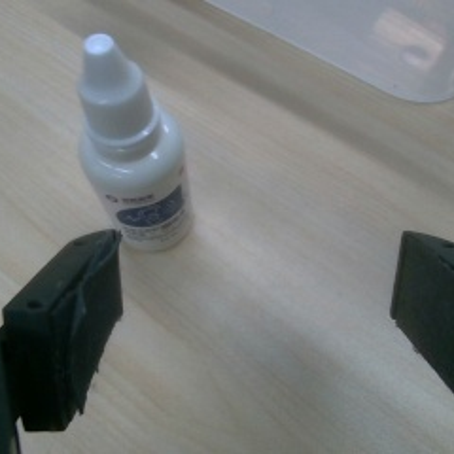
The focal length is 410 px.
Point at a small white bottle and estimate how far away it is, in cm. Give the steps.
Location: (131, 140)
Edges: (81, 148), (180, 134)
Size in the image = sqrt((180 - 81)^2 + (148 - 134)^2) = 100 px
Actual size ≈ 2.7 cm
Depth = focal length * actual size / size in the image = 410 * 2.7 / 100 = 11.1 cm
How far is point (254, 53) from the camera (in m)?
0.197
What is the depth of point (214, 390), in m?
0.136
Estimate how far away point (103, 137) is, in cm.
10.2
